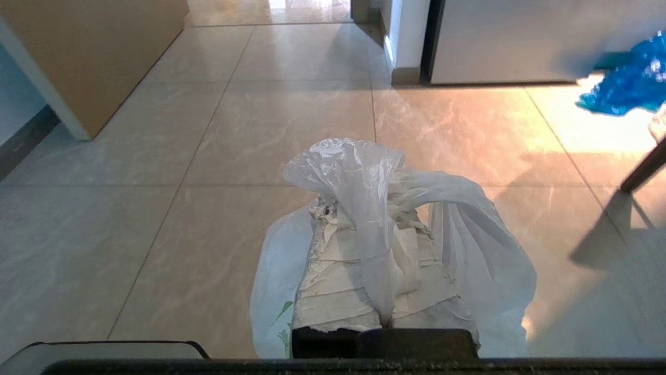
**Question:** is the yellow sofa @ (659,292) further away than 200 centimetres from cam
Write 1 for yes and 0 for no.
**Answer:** No yellow sofa in view

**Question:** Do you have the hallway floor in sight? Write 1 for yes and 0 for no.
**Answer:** 1

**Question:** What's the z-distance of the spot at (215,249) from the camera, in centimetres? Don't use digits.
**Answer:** Ninety centimetres

